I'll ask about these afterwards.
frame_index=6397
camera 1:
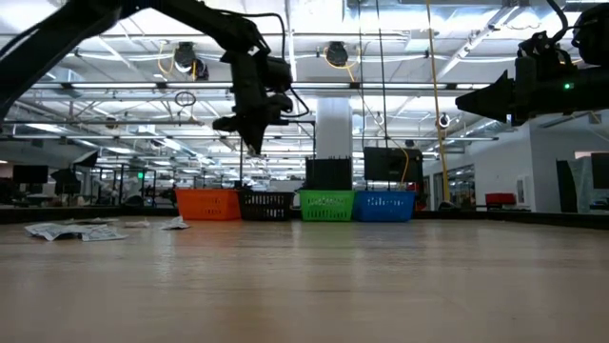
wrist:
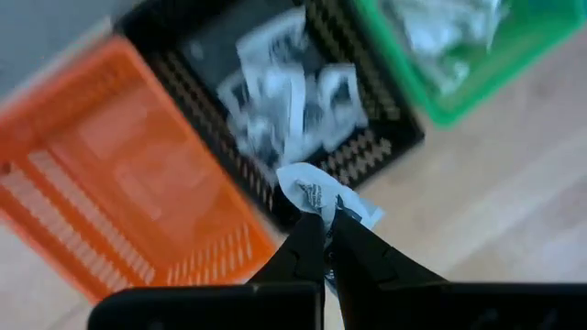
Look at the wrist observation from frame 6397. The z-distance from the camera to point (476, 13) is 18 cm.
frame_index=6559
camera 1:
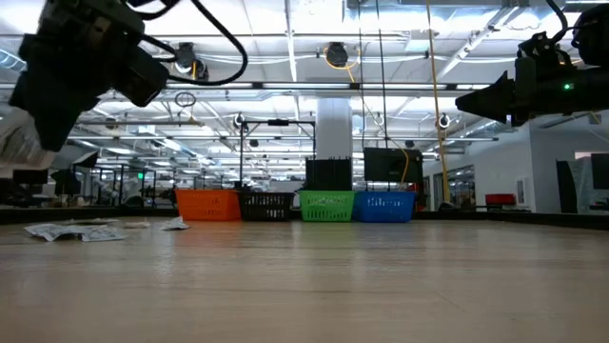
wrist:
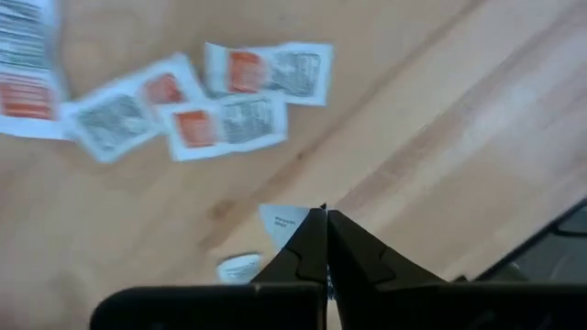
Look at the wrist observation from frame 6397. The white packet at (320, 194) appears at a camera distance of 11 cm.
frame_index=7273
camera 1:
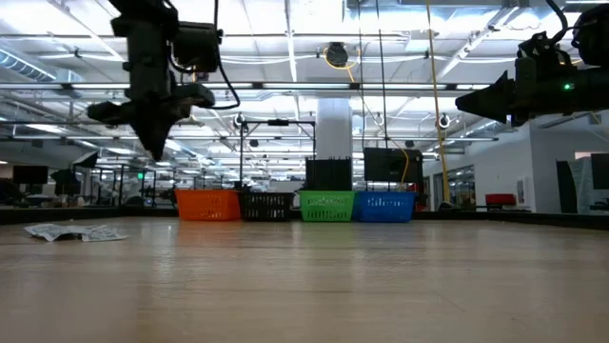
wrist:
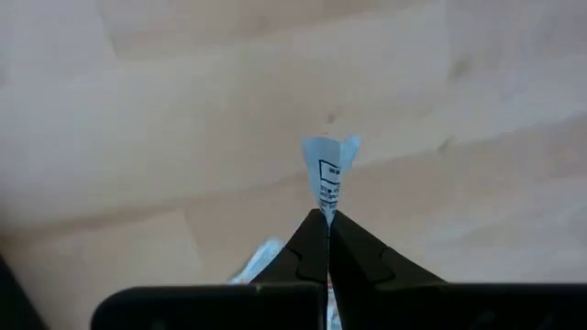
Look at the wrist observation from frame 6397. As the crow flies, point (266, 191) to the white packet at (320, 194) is 9 cm.
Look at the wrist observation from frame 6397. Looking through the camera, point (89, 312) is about 24 cm away.
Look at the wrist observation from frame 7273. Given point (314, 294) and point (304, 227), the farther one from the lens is point (304, 227).
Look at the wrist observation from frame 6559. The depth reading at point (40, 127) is 13 cm.
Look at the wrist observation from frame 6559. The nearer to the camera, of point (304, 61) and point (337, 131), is point (304, 61).
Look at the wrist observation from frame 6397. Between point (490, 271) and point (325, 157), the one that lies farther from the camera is point (490, 271).
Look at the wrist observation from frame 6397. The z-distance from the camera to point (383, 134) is 21 cm.
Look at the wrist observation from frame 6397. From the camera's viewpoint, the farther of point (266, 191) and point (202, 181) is point (202, 181).
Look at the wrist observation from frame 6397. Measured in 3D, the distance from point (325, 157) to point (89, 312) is 23 cm.
